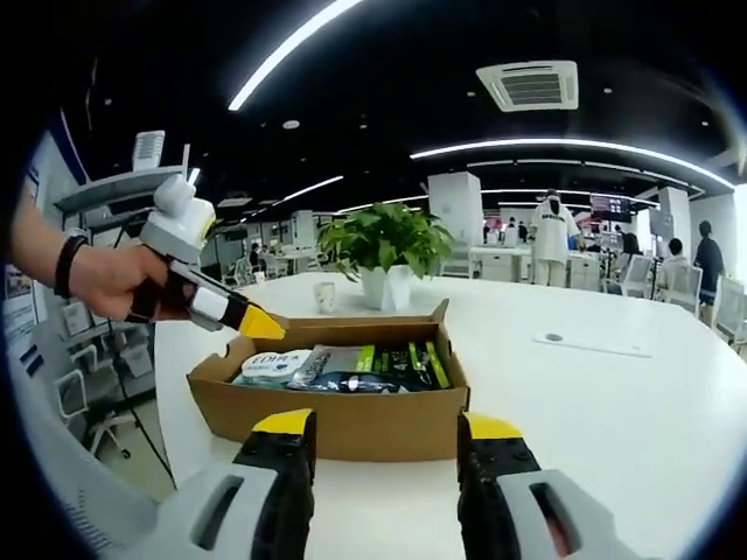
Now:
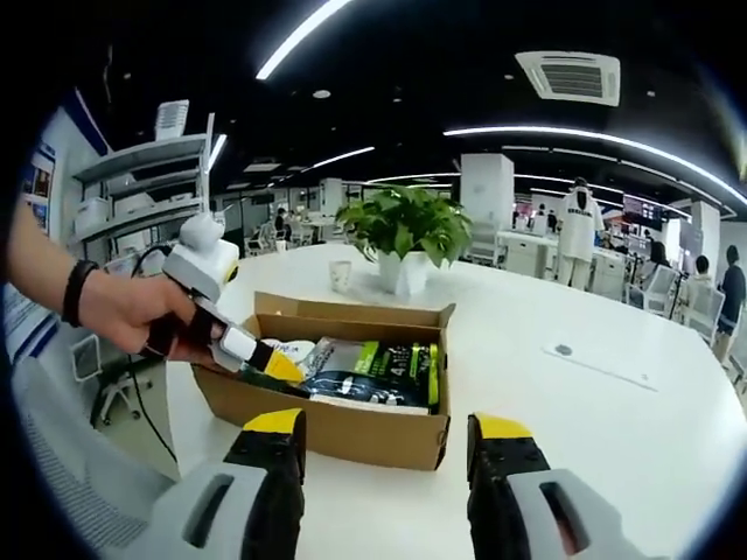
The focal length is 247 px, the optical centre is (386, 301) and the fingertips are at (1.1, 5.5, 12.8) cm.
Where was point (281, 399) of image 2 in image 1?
[288, 396]
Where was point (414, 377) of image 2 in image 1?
[418, 369]
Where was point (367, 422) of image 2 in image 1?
[383, 410]
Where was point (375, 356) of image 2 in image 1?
[374, 357]
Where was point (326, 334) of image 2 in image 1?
[320, 342]
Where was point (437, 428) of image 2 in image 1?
[458, 403]
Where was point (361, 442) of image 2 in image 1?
[374, 437]
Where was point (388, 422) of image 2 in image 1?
[405, 406]
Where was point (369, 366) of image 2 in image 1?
[370, 366]
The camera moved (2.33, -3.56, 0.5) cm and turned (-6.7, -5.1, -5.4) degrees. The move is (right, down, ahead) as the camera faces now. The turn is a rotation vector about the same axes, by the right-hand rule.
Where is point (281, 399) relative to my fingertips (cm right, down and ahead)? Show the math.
Match in image 1: (288, 396)
Lens distortion: too large to triangulate
Depth: about 19.7 cm
Right of the camera: about -9.4 cm
Down from the camera: about 8.9 cm
Offset = (right, down, depth) - fingertips = (-9.4, 8.9, 19.7) - (1.1, 5.5, 12.8) = (-10.5, 3.4, 6.9) cm
Between the fingers? no
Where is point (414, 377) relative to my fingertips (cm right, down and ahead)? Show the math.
Match in image 1: (418, 369)
Lens distortion: small
Corrected for the turn = (418, 369) rotated by (6.7, 5.1, 5.4) degrees = (434, 343)
Disparity in y = 343 - 377 = -34 px
Pixels from centre = 343 - 301 = 42 px
Depth = (focal length * move down - pixels from centre * move ahead) / disparity = (247 * (-3.56) - 42 * 0.5) / (-34) = (-879.32 - 21) / (-34) = -900.32 / (-34) = 26.5 cm
Right of the camera: about 3.1 cm
Down from the camera: about 8.5 cm
Offset = (right, down, depth) - fingertips = (3.1, 8.5, 26.5) - (1.1, 5.5, 12.8) = (2.0, 3.0, 13.7) cm
Between the fingers? no
